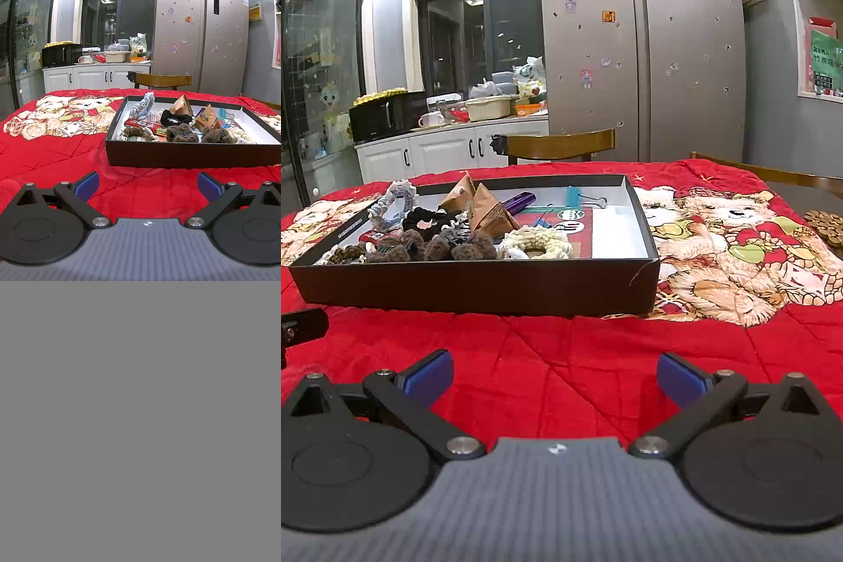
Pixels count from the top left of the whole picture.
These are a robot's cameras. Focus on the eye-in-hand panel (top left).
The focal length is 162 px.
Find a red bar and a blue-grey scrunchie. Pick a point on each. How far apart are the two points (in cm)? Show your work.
Red bar: pixel (142, 124), depth ~ 29.8 cm
Blue-grey scrunchie: pixel (143, 106), depth ~ 31.1 cm
Difference across the image ~ 3.7 cm
Depth difference = 31.1 - 29.8 = 1.3 cm
Distance = sqrt(difference across the image**2 + depth difference**2) = sqrt(3.7**2 + 1.3**2) = 3.9 cm
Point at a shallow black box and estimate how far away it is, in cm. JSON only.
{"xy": [196, 155], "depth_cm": 20.9}
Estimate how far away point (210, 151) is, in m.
0.206
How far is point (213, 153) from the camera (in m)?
0.208
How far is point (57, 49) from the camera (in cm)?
151.6
